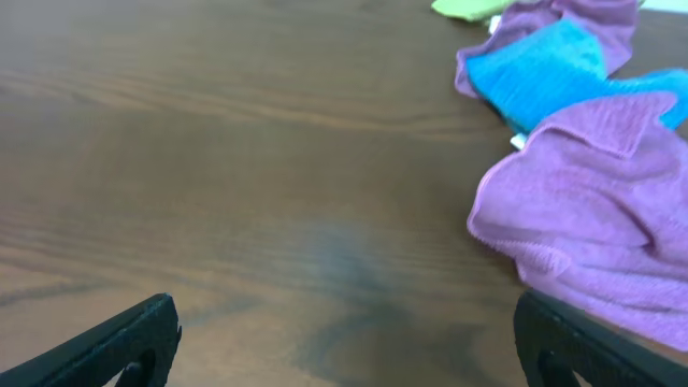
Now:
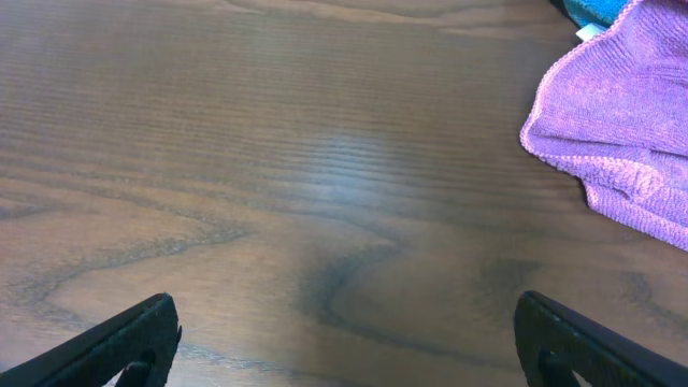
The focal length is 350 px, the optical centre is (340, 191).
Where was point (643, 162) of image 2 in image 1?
[555, 246]
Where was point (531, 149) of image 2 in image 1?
[476, 234]
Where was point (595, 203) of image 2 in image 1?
[524, 277]
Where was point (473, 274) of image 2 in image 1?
[432, 336]
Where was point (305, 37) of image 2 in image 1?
[302, 141]
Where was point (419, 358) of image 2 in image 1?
out of view
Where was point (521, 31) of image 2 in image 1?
[471, 135]
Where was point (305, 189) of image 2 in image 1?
[301, 268]
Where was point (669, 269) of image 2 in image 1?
hidden
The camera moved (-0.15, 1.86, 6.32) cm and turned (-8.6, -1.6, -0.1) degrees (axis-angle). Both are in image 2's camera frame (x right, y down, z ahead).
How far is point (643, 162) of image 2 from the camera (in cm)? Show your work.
In image 1: (555, 246)
Lens distortion: small
Without the rotation = (555, 246) rotated by (8.6, 1.6, 0.1) degrees = (566, 194)
Disparity in x = 566 - 643 = -77 px
Pixels from centre = 566 - 340 = 226 px
Depth = (focal length * move right - pixels from centre * move ahead) / disparity = (350 * (-0.15) - 226 * 6.32) / (-77) = (-52.5 - 1428.32) / (-77) = -1480.82 / (-77) = 19.2 cm
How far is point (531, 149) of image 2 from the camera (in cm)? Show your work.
In image 1: (476, 234)
Lens distortion: small
Without the rotation = (476, 234) rotated by (8.6, 1.6, 0.1) degrees = (486, 182)
Disparity in x = 486 - 531 = -45 px
Pixels from centre = 486 - 340 = 146 px
Depth = (focal length * move right - pixels from centre * move ahead) / disparity = (350 * (-0.15) - 146 * 6.32) / (-45) = (-52.5 - 922.72) / (-45) = -975.22 / (-45) = 21.7 cm
